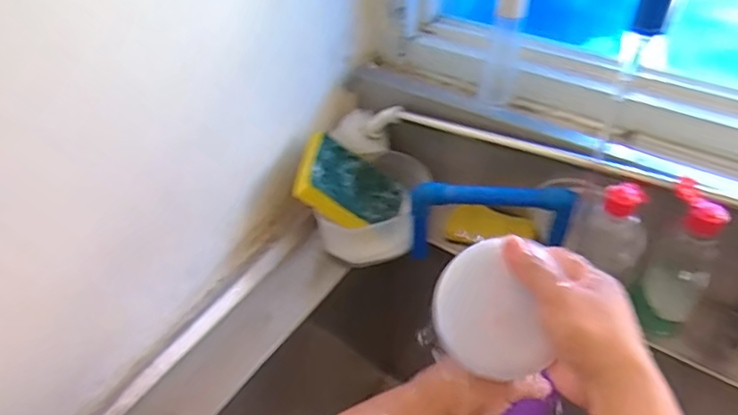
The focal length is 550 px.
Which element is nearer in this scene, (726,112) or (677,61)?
(726,112)

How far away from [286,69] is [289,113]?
0.187 ft

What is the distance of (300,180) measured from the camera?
0.64 m

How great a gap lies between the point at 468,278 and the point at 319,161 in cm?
27.5

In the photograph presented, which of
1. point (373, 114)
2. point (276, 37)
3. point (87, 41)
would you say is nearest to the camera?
point (87, 41)

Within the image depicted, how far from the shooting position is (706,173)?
25.40 inches

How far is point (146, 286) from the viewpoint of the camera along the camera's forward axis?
1.791ft

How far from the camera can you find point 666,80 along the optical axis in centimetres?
63.3

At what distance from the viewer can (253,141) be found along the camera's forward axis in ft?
2.04

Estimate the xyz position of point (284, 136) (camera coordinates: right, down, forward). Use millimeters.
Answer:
(-105, -88, 668)

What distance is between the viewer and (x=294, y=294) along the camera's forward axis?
2.106 feet

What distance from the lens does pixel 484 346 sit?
42.5 cm

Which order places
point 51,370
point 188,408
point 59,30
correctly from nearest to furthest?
1. point 59,30
2. point 51,370
3. point 188,408

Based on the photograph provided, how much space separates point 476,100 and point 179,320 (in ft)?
1.42

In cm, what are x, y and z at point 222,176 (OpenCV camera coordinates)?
(-16.0, -3.4, 59.0)

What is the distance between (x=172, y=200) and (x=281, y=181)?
181 millimetres

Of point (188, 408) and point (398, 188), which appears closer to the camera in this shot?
point (188, 408)

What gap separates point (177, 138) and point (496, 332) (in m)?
0.33

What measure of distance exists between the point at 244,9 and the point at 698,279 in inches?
20.48

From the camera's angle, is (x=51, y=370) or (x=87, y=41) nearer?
(x=87, y=41)

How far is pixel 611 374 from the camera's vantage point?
0.34 metres

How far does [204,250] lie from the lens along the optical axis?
60.1cm

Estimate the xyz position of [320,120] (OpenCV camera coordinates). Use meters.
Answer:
(-0.066, -0.117, 0.732)
